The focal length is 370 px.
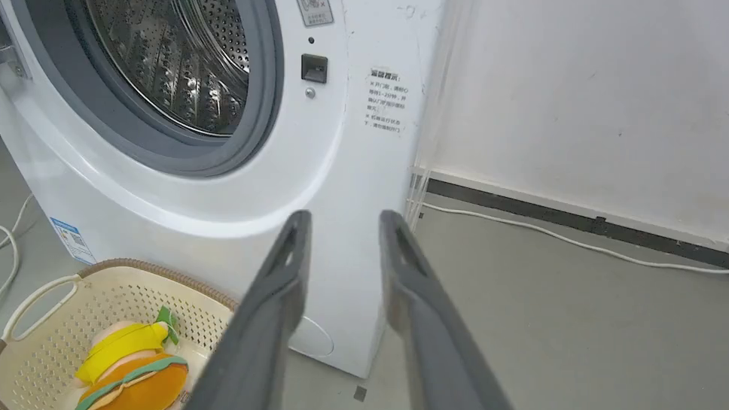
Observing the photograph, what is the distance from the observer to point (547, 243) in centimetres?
85.9

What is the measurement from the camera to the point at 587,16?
0.651 meters

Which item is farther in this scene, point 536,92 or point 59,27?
point 536,92

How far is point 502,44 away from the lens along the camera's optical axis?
71.6 centimetres

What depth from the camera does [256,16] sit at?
0.290 m

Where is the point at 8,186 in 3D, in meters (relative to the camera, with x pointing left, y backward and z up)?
(0.922, -0.860, 0.048)

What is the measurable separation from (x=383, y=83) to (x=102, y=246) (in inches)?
22.88

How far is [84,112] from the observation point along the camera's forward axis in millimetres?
431

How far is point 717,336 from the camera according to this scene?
2.320ft

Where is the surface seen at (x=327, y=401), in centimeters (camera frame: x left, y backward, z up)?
(5.8, -56.2, -30.0)

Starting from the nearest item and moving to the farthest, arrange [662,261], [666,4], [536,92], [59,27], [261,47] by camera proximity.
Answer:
[261,47], [59,27], [666,4], [536,92], [662,261]

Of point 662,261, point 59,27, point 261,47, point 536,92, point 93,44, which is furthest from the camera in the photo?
point 662,261

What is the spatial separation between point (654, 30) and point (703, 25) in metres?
0.069

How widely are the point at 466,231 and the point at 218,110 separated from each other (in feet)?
2.017

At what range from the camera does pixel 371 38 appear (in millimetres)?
258

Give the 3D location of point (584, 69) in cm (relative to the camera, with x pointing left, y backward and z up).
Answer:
(-40.2, -69.9, 25.0)

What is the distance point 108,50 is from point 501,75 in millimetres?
681

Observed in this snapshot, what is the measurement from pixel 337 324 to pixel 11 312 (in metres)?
0.622

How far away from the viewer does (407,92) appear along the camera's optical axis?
0.274 metres

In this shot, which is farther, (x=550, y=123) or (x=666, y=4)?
(x=550, y=123)

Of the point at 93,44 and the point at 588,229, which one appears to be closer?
the point at 93,44

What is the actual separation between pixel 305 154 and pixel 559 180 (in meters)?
0.680

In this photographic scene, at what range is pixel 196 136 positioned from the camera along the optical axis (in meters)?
0.497
